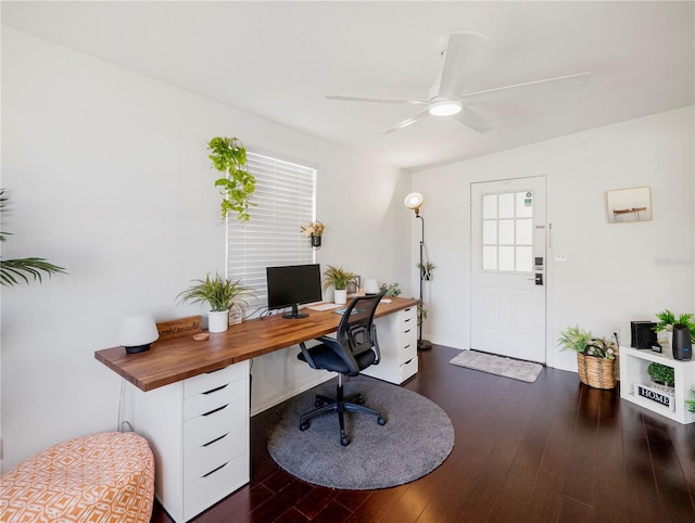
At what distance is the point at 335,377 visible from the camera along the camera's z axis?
3.35 meters

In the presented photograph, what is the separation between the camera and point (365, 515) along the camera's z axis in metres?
1.59

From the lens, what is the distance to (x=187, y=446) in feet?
5.07

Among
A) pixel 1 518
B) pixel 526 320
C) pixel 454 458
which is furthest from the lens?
pixel 526 320

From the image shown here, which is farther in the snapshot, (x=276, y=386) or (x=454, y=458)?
(x=276, y=386)

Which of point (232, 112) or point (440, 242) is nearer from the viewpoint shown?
point (232, 112)

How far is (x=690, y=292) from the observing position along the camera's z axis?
2.81 metres

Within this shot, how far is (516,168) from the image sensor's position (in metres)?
3.74

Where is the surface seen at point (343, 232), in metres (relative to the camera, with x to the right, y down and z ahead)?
(-0.04, -0.31, 3.49)

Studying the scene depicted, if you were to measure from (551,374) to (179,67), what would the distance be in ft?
13.8

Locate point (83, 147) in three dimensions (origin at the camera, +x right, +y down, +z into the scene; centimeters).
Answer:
(-147, -64, 177)

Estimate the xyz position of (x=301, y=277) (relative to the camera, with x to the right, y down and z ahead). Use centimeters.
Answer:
(-39, 13, 272)

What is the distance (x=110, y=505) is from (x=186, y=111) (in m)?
2.22

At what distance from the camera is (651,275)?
3.00m

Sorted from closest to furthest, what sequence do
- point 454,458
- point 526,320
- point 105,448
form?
1. point 105,448
2. point 454,458
3. point 526,320

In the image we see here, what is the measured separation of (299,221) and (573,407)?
9.40 feet

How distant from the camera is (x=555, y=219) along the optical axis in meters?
3.50

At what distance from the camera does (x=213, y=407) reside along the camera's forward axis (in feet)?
5.40

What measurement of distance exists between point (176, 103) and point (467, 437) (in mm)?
3052

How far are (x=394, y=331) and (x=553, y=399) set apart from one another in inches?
58.5

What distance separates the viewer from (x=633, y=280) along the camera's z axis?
10.1 ft

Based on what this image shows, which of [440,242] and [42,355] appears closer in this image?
[42,355]

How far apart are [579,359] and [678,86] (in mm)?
2427
